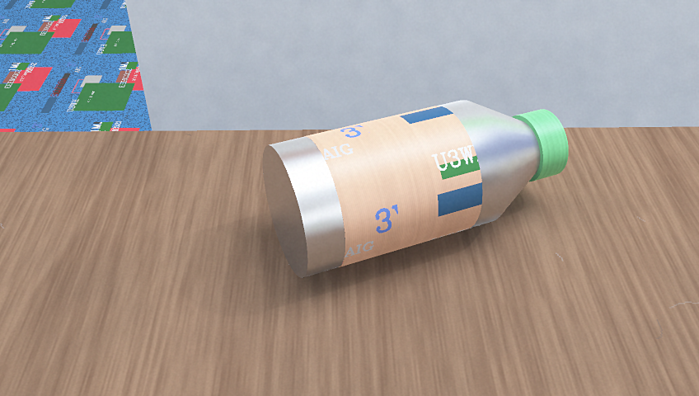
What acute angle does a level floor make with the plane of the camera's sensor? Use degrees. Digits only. 50
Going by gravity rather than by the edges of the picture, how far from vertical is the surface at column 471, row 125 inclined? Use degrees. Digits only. 73
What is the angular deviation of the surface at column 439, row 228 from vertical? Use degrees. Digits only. 16
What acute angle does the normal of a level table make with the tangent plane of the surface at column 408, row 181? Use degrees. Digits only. 39
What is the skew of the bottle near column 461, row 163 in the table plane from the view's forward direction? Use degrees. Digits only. 67
